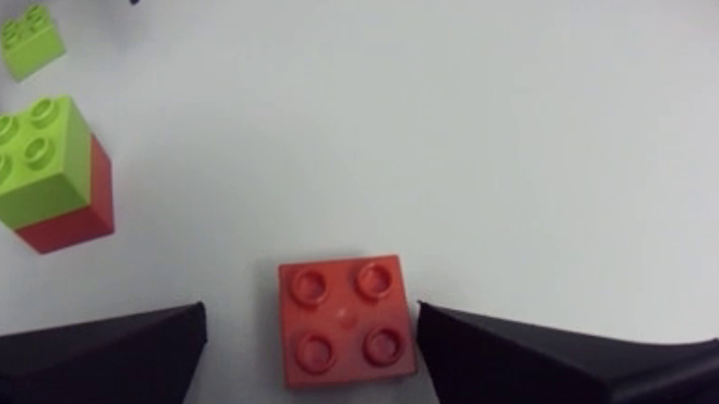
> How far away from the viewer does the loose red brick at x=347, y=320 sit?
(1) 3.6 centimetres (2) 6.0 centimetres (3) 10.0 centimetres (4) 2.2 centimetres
(3)
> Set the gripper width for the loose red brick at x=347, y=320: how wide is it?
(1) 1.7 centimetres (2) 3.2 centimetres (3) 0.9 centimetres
(2)
